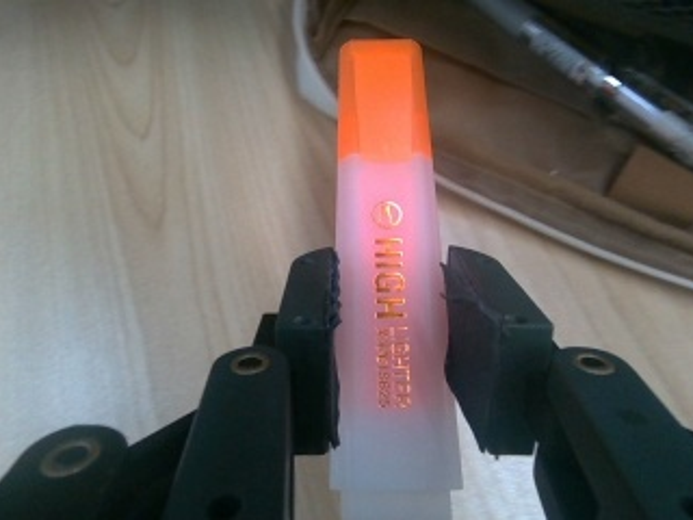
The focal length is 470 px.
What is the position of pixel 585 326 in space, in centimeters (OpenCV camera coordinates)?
(7.4, 2.0, 14.4)

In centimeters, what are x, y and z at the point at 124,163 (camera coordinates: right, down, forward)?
(-8.1, -3.5, 17.1)

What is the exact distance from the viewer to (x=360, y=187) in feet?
0.310

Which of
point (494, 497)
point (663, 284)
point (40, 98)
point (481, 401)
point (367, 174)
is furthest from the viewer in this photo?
point (40, 98)

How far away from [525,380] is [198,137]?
0.149 meters

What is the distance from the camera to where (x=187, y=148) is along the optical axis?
0.173m

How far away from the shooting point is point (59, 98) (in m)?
0.184

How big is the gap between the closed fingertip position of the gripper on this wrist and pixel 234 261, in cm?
6.2

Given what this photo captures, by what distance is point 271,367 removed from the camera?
0.209 ft

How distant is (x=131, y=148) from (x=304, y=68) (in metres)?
0.070

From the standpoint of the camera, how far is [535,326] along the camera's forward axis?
6.6 cm

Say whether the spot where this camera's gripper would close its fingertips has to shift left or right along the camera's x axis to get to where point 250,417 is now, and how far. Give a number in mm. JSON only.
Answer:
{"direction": "left", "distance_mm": 21}

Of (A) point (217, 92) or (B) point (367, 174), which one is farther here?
(A) point (217, 92)

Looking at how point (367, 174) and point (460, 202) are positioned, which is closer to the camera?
point (367, 174)

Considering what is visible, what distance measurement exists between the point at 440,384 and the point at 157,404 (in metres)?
0.093

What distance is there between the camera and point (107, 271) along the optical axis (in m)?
0.153

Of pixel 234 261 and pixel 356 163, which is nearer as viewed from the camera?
pixel 356 163

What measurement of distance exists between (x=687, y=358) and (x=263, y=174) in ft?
0.486

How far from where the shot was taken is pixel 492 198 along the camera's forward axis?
0.514 feet

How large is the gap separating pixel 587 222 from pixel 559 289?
2.5 centimetres

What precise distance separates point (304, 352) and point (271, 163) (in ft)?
0.377

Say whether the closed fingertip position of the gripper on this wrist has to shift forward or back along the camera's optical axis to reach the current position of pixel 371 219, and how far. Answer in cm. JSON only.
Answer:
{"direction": "back", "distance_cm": 2.0}

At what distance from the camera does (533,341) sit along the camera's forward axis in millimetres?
66

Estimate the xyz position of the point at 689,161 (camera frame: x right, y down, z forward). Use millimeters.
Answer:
(111, -32, 150)

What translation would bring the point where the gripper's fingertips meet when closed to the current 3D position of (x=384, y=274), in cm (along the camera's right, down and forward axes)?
(-0.3, -0.4, -2.4)

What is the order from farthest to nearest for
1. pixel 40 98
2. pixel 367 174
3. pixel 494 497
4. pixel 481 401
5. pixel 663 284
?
pixel 40 98 > pixel 663 284 > pixel 494 497 > pixel 367 174 > pixel 481 401

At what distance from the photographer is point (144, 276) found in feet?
0.499
